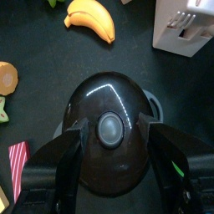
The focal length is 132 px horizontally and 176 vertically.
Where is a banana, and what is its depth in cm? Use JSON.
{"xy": [92, 18], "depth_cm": 21.2}
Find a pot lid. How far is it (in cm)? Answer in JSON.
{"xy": [107, 134], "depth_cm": 13.5}
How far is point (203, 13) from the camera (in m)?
0.14
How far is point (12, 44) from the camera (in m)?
0.23
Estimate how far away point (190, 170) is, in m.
0.07
